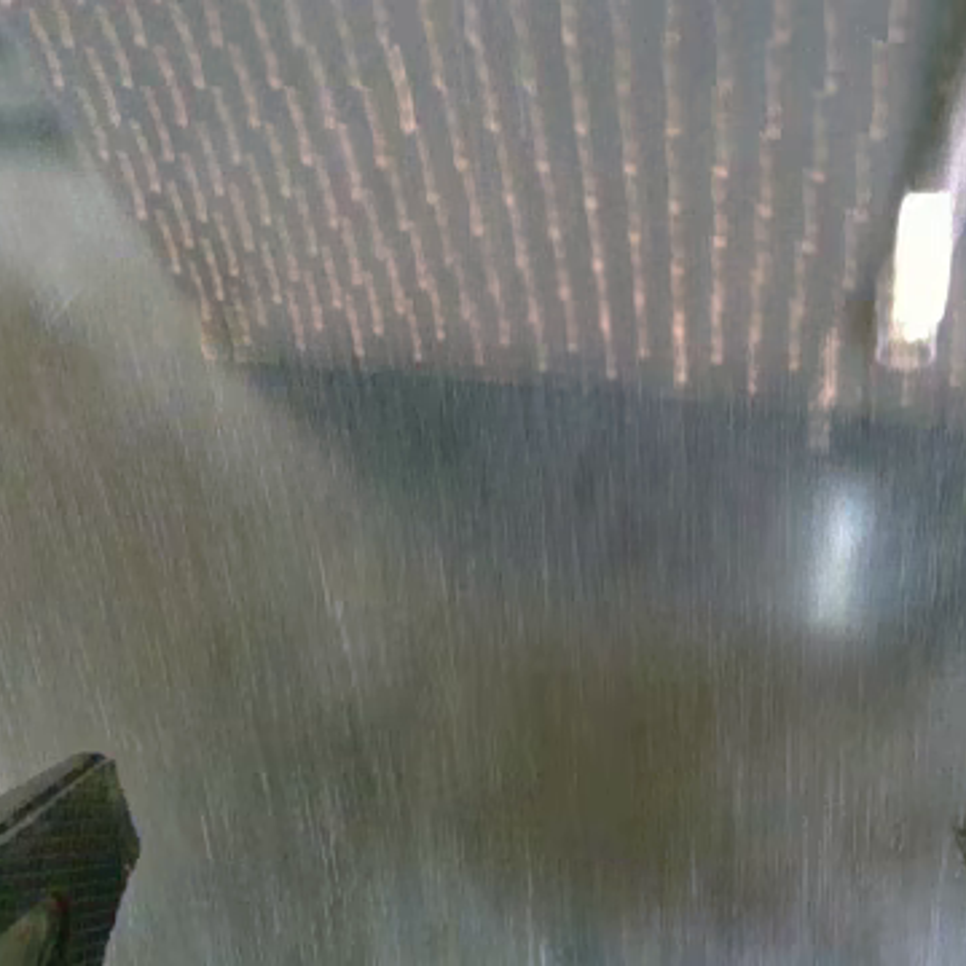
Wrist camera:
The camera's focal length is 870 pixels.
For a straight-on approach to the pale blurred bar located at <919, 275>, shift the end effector 10.1 cm right and 1.7 cm up.
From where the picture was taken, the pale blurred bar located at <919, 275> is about 24.9 cm away.
